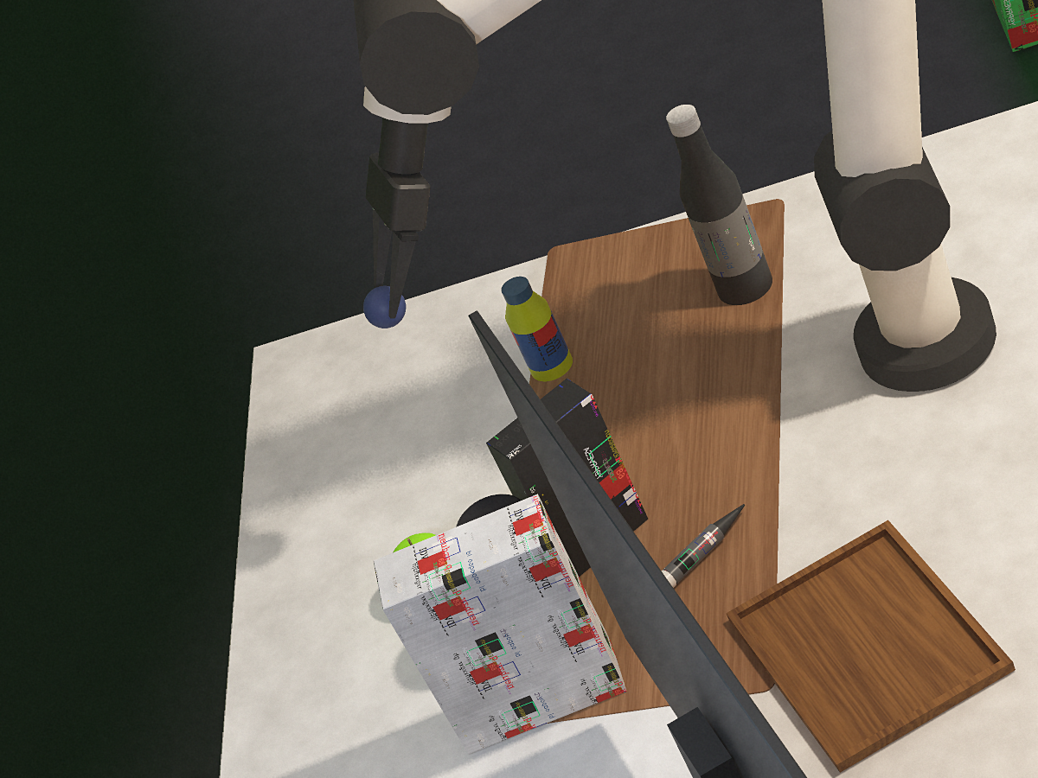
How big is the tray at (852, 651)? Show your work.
True size ≈ 17.1 cm
Edges: (782, 693), (953, 593)
Size in pixels = √((953 − 782)² + (693 − 593)²) = 198 px
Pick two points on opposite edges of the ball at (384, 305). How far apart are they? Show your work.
True size ≈ 3.8 cm
Edges: (384, 286), (384, 328)
Size in pixels = 328 − 286 = 42 px
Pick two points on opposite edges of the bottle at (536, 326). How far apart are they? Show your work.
True size ≈ 4.6 cm
Edges: (513, 337), (553, 319)
Size in pixels = √((553 − 513)² + (337 − 319)²) = 44 px
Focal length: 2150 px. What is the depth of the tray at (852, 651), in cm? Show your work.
Depth = focal length × true size ÷ size in pixels = 2150 × 17.1 ÷ 198 = 185.7 cm
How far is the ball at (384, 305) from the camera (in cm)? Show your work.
Depth = focal length × true size ÷ size in pixels = 2150 × 3.8 ÷ 42 = 194.5 cm
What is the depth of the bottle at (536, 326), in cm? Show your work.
Depth = focal length × true size ÷ size in pixels = 2150 × 4.6 ÷ 44 = 224.8 cm
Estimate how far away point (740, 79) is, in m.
3.894
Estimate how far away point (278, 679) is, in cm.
208.4
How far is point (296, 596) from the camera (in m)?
2.161
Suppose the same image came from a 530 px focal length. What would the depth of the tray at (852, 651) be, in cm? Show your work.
Depth = focal length × true size ÷ size in pixels = 530 × 17.1 ÷ 198 = 45.8 cm
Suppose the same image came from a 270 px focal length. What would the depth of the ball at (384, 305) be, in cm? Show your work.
Depth = focal length × true size ÷ size in pixels = 270 × 3.8 ÷ 42 = 24.4 cm
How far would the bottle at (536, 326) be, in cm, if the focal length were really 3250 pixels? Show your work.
Depth = focal length × true size ÷ size in pixels = 3250 × 4.6 ÷ 44 = 339.8 cm
